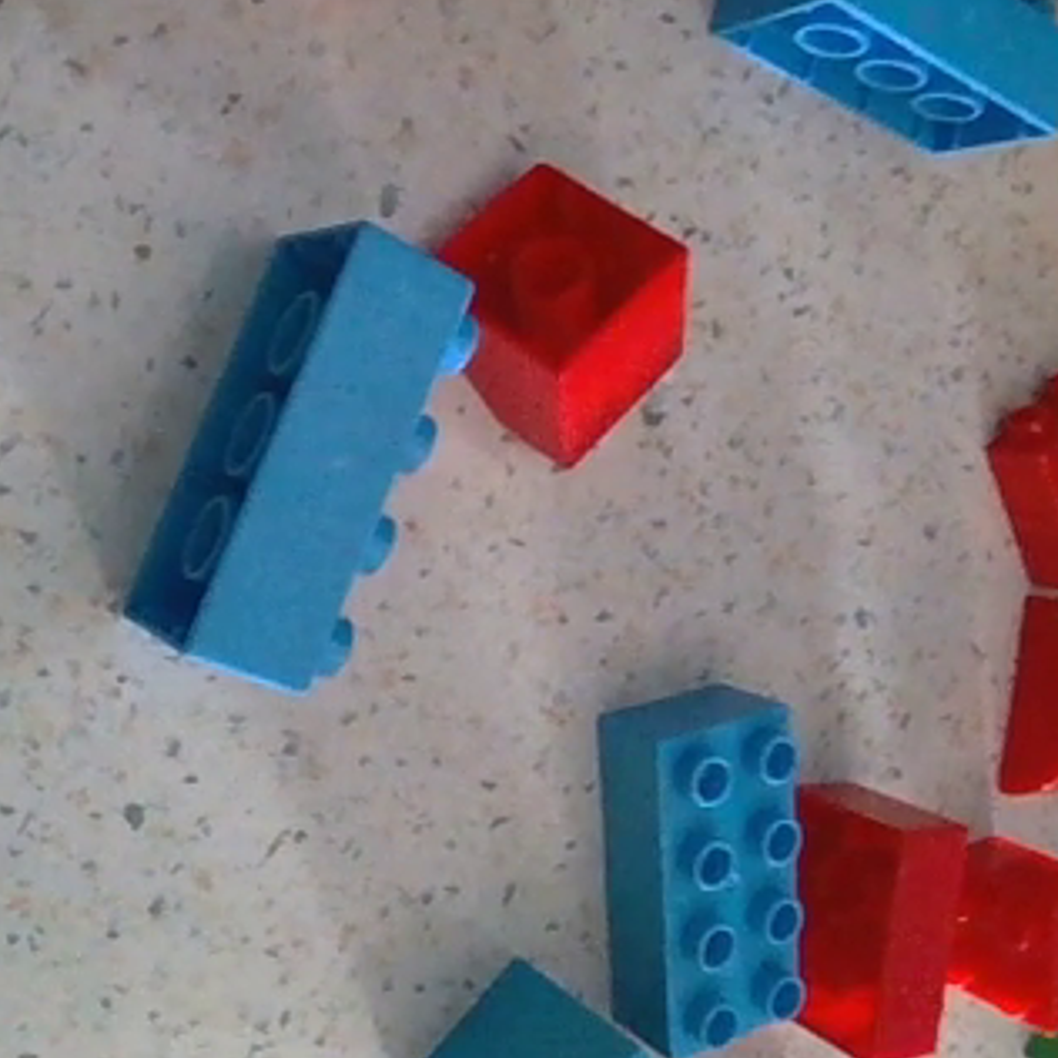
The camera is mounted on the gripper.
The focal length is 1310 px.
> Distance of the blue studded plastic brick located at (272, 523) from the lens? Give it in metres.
The blue studded plastic brick located at (272, 523) sits about 0.174 m away.
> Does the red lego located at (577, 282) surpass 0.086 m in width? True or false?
false
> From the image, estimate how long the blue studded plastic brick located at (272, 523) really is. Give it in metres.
0.063 m end to end.
